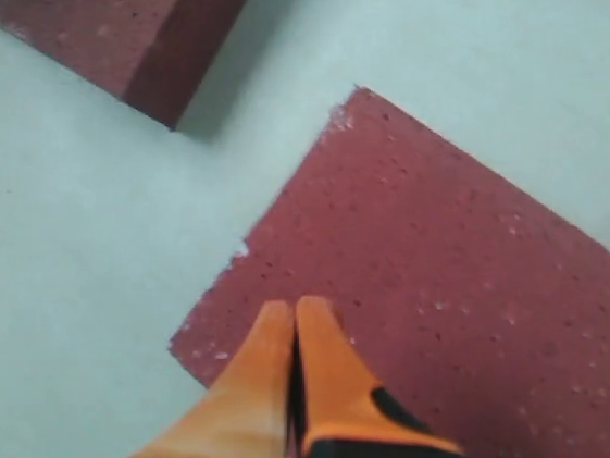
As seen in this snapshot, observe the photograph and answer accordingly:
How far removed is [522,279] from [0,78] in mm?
269

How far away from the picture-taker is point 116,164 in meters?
0.26

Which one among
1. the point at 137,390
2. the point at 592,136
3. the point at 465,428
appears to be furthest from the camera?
the point at 137,390

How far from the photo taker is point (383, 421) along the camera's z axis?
7.4 centimetres

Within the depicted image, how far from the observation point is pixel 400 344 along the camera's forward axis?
179 millimetres

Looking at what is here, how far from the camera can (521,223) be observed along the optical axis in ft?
0.57

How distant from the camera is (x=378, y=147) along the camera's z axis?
0.603 ft

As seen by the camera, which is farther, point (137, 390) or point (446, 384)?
point (137, 390)

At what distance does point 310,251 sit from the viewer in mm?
187

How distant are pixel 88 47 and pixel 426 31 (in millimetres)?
142

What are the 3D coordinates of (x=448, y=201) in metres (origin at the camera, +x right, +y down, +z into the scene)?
(0.048, -0.009, 0.178)

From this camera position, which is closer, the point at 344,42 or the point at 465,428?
the point at 465,428

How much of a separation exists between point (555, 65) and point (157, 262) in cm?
19.4

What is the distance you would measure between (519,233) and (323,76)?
0.12m

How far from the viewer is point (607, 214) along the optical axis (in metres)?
0.21

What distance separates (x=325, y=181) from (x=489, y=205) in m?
0.06

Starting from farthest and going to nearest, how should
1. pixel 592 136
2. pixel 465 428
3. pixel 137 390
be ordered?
pixel 137 390, pixel 592 136, pixel 465 428

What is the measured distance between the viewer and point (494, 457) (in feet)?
0.56

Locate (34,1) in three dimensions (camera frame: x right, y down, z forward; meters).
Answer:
(-0.112, -0.094, 0.218)

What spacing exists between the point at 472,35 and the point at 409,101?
0.126ft

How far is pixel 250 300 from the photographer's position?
0.623 feet

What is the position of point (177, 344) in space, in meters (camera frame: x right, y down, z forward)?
(-0.045, 0.041, 0.194)

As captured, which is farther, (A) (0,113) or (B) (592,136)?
(A) (0,113)
